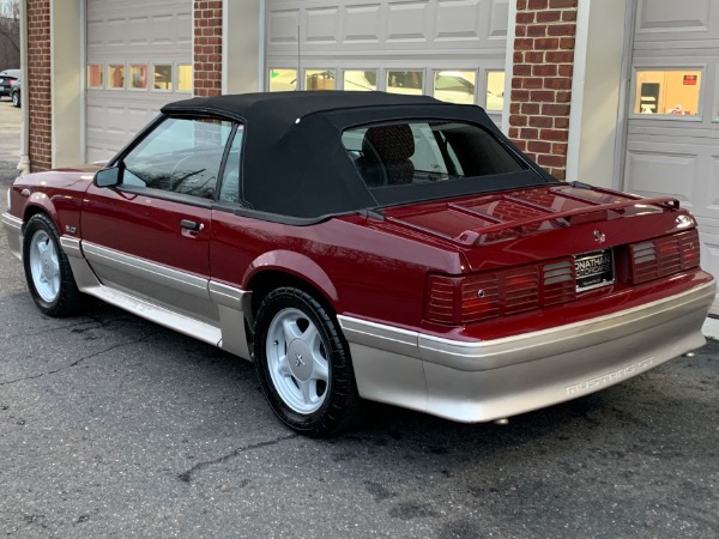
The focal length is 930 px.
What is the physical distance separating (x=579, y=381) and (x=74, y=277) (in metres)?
3.52

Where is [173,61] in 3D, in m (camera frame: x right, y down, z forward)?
(-2.22, -2.48, 11.05)

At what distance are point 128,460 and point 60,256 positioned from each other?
2398mm

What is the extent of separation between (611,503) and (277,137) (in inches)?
88.3

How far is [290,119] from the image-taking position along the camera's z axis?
448 cm

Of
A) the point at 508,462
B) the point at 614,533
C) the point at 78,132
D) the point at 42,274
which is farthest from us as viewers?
the point at 78,132

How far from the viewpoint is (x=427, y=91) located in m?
8.17

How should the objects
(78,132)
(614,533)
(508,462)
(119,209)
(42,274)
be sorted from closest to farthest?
(614,533) < (508,462) < (119,209) < (42,274) < (78,132)

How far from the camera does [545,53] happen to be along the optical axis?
670 centimetres

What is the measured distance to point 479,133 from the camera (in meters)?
4.92

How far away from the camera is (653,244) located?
412 cm

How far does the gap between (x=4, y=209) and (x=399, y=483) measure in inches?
347

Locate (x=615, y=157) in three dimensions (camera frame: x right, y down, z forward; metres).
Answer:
(1.86, -0.81, 6.73)

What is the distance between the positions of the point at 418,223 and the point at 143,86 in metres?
8.71

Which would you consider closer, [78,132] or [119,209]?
[119,209]

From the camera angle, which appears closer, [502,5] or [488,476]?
[488,476]

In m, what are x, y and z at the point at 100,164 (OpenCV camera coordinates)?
(-1.83, -0.74, 6.54)

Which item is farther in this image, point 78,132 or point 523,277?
point 78,132

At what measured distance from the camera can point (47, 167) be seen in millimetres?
13117

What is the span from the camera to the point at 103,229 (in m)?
5.48

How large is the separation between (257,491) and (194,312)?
58.1 inches

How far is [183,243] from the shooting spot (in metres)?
4.79

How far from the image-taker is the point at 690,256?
435 cm
